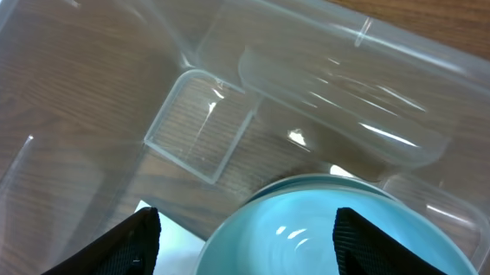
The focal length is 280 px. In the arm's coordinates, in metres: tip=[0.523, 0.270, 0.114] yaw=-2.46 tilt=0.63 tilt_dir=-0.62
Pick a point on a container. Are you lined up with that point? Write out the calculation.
Container: at (188, 84)
Going straight down, the gripper lands at: (273, 196)
Error right in the picture ≈ -0.071 m
Error up in the picture ≈ 0.091 m
Picture right, in the arm's axes = (cos(yaw), sin(yaw)) = (cos(-2.46), sin(-2.46)) = (-0.777, -0.630)
Picture up, in the arm's axes = (-sin(yaw), cos(yaw)) = (0.630, -0.777)
Move = error right × picture right + error up × picture up = -0.071 × (-0.777, -0.630) + 0.091 × (0.630, -0.777) = (0.112, -0.026) m
Target = tip + move = (0.523, 0.270) + (0.112, -0.026) = (0.635, 0.244) m
Length of the move = √(0.112² + (-0.026)²) = 0.115 m
Lined up (within 0.02 m)? 0.115 ≥ 0.02, so no
